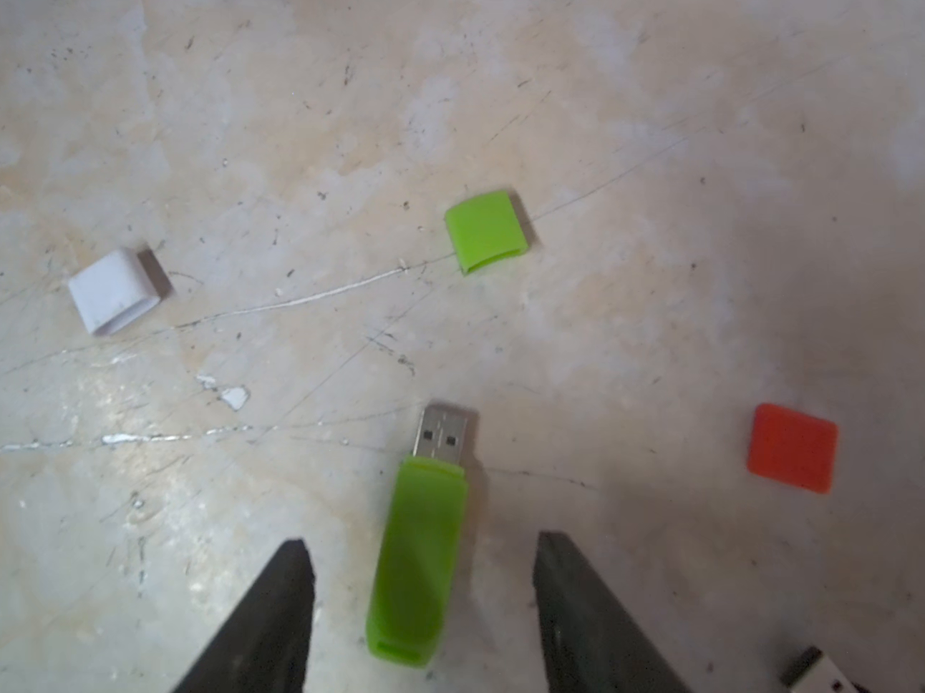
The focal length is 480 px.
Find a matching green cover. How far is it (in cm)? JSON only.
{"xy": [487, 230], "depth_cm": 13.1}
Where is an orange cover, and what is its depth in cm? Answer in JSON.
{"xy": [791, 449], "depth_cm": 12.2}
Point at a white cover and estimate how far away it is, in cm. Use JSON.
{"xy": [115, 291], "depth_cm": 13.1}
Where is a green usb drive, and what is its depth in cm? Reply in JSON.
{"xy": [419, 551], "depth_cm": 11.8}
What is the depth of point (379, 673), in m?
0.122
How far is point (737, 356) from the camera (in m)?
0.131
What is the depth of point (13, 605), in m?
0.127
